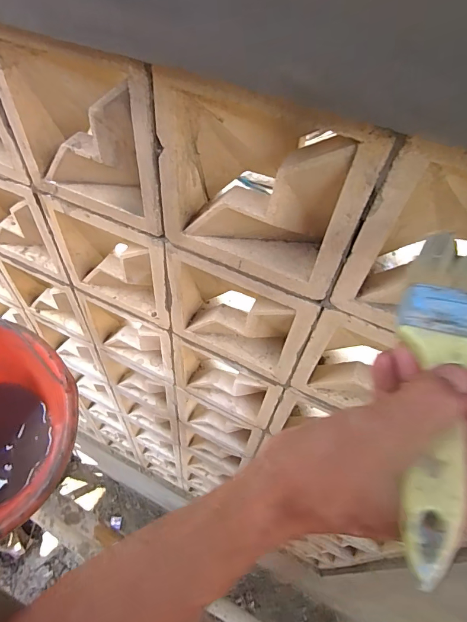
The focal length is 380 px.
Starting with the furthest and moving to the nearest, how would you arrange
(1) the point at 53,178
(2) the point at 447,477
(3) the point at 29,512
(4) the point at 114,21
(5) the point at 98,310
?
(5) the point at 98,310 → (1) the point at 53,178 → (3) the point at 29,512 → (4) the point at 114,21 → (2) the point at 447,477

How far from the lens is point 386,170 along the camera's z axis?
0.288 m

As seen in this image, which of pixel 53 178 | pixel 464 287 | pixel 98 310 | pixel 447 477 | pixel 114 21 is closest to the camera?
pixel 447 477

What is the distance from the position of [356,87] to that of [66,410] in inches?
17.45

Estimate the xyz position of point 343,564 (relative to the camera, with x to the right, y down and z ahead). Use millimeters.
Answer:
(329, 767, 1168)

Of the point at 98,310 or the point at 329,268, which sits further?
the point at 98,310

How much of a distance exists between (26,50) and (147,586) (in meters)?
0.473

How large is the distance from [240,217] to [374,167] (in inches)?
5.76

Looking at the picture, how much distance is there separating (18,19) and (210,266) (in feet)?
0.916

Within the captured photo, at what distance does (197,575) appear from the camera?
213 mm

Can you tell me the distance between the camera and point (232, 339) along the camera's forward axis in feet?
1.949

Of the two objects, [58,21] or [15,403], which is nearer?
[58,21]

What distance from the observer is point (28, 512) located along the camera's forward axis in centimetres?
40.4

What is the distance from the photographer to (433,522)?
0.175 metres

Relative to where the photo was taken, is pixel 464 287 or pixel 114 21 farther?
pixel 114 21

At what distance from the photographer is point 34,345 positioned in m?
0.475

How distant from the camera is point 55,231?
556 mm

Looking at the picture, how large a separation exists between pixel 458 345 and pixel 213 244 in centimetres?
27.6

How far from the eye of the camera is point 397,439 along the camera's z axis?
0.185m

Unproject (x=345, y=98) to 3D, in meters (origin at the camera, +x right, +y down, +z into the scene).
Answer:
(0.071, -0.136, 0.245)

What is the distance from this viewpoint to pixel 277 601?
1795 mm

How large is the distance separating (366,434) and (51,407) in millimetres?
494

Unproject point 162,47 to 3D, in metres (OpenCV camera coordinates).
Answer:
(-0.051, -0.186, 0.265)
